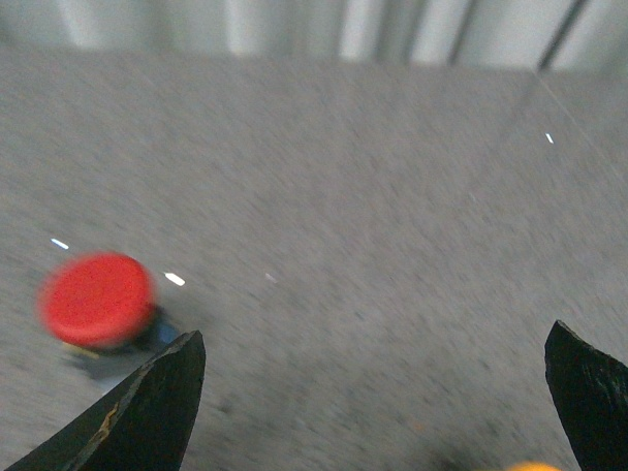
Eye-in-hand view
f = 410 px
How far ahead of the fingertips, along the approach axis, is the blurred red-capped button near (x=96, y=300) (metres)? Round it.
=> 0.04 metres
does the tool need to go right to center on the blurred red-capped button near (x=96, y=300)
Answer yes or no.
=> no
